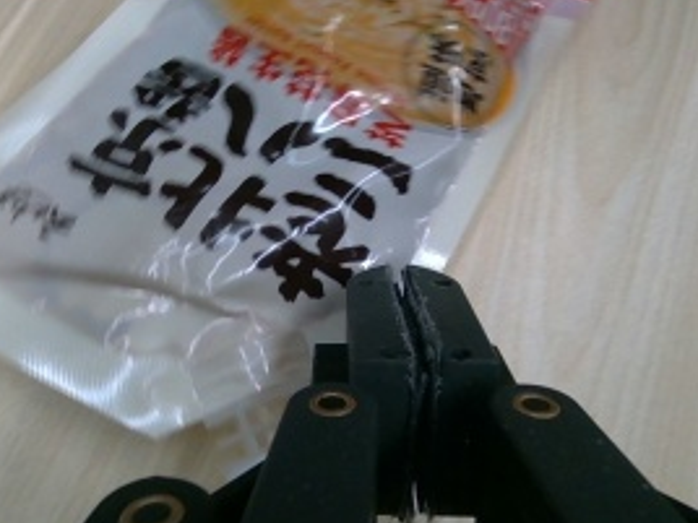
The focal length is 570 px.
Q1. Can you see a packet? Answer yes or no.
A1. Yes.

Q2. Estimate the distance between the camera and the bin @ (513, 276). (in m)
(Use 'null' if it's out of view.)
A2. null

